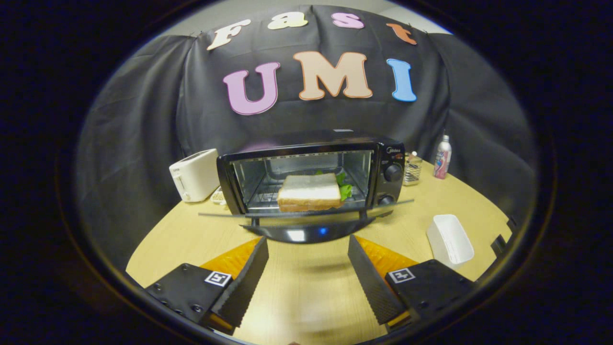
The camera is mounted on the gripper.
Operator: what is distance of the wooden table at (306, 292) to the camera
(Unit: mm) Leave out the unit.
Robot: 188
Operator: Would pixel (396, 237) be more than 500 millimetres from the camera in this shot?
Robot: no
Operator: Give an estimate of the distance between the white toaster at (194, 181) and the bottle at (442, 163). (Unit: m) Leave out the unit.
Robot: 0.928
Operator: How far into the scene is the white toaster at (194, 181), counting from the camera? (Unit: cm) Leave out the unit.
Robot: 43.0
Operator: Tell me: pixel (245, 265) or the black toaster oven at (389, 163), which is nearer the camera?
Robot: pixel (245, 265)
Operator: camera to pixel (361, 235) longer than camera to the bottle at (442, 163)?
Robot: no
